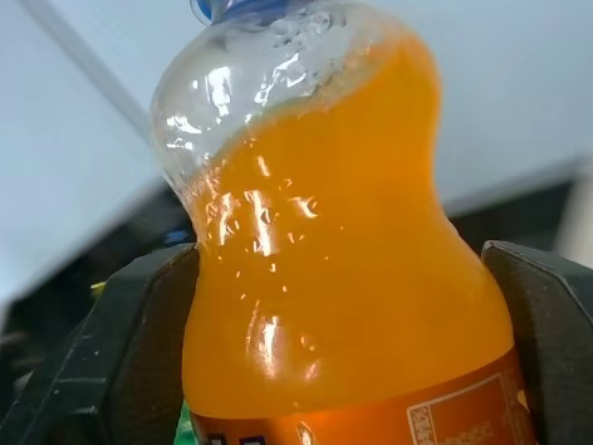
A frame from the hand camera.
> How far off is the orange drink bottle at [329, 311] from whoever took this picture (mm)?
79 mm
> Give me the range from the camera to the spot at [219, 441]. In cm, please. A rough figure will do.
8 cm
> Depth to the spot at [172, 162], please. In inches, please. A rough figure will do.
4 in
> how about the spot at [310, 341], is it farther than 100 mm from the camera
nope
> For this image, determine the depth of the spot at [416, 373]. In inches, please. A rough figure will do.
3 in
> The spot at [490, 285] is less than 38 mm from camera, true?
nope
